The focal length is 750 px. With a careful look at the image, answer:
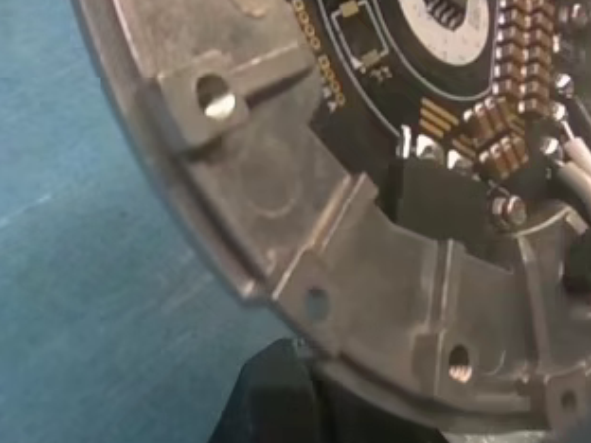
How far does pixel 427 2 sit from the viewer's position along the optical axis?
0.295ft

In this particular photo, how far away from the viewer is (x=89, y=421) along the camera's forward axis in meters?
0.105

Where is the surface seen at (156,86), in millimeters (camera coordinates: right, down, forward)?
(-11, -10, 57)

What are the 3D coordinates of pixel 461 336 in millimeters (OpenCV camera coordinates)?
(16, 11, 72)

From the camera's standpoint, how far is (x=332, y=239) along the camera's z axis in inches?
2.58

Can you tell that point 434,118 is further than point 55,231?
No

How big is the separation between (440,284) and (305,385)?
0.86 inches

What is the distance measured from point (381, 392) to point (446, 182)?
0.090ft

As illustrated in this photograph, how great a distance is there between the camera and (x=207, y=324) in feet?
0.400

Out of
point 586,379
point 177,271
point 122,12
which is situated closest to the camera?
point 122,12

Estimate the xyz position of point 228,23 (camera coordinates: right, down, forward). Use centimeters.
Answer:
(-0.6, -1.7, 6.6)

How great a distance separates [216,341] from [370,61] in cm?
5.7

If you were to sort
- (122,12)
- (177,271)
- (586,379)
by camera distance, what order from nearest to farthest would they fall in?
(122,12) < (586,379) < (177,271)

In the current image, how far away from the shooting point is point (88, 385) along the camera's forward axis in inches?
4.31

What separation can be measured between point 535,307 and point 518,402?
0.037ft

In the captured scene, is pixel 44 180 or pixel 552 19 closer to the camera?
pixel 552 19

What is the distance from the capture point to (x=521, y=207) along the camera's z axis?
0.294ft

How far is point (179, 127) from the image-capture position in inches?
2.25

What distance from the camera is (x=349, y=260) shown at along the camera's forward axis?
0.066 meters

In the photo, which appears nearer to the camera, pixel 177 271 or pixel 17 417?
pixel 17 417

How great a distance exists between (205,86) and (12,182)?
0.088 m

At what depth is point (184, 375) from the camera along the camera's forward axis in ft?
0.374

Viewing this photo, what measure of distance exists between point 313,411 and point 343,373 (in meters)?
0.018
